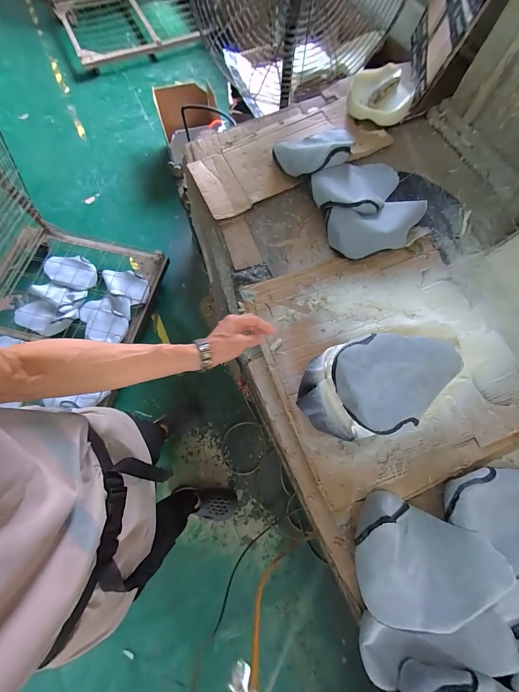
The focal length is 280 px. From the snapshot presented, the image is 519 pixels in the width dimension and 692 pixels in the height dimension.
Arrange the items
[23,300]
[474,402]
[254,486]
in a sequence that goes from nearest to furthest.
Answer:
[474,402], [254,486], [23,300]

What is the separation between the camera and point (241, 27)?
93.1 cm

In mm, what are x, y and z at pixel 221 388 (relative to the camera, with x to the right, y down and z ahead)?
(-192, 215, 1424)

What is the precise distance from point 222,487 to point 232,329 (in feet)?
3.442

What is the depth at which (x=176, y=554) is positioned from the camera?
1208 millimetres

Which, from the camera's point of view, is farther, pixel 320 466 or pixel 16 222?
pixel 16 222

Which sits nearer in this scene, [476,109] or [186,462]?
[476,109]

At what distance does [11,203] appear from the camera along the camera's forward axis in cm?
131.4

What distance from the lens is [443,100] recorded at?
911 mm

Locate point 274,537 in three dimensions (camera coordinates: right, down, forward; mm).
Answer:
(65, 822, 1207)

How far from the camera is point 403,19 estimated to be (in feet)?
4.065

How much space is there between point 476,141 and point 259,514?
1.580m

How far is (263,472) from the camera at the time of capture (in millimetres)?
1297

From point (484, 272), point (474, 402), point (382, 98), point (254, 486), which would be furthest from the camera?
point (254, 486)

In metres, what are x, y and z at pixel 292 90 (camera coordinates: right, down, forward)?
(0.136, -1.047, 1.149)

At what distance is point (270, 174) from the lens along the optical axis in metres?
0.867

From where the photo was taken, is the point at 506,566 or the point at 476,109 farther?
the point at 476,109

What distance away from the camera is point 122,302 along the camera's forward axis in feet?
4.652

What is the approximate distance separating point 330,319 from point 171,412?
96.5 centimetres

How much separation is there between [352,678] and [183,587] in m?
0.726

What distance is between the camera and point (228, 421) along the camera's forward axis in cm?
137.6

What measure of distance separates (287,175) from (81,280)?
121.0 cm

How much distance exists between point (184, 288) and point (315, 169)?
3.308 ft
